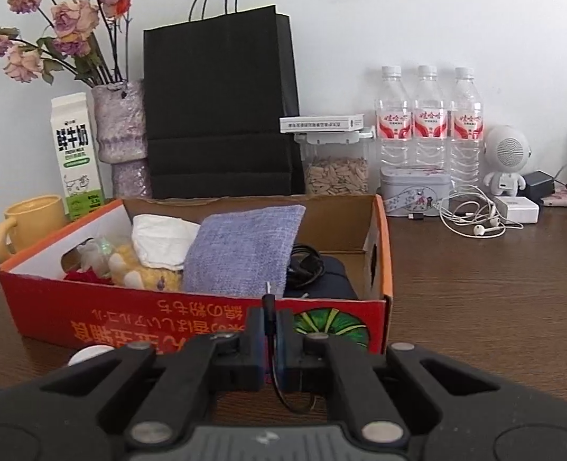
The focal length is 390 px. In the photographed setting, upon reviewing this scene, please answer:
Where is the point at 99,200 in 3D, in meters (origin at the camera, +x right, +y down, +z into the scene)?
(-0.338, -0.054, 0.668)

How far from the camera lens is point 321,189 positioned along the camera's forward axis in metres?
0.597

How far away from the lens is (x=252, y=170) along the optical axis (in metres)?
0.616

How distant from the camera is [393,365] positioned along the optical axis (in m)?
0.082

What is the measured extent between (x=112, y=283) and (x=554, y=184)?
683mm

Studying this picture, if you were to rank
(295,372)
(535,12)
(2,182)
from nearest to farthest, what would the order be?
1. (295,372)
2. (535,12)
3. (2,182)

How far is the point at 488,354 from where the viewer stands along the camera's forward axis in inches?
10.16

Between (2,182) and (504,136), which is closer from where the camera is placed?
(504,136)

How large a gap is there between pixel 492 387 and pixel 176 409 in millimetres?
61

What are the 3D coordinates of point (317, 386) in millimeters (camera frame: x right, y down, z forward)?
(8, 38, 91)

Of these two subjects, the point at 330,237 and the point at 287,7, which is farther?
the point at 287,7

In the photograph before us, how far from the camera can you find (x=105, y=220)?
1.459 feet

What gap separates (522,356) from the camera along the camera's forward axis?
0.248m

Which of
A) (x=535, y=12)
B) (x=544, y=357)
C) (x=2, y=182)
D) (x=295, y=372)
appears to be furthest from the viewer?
(x=2, y=182)

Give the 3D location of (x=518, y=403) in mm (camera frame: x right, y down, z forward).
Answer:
(44, 32, 58)

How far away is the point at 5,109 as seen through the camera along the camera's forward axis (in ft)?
2.725

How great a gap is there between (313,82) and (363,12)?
157 millimetres

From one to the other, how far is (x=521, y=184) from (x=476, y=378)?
2.110ft

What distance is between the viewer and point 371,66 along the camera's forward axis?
0.624 meters

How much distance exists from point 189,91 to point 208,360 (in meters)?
0.594

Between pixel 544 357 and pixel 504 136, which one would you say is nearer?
pixel 544 357

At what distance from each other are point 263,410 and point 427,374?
0.183 m

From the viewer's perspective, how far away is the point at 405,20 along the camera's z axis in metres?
0.582
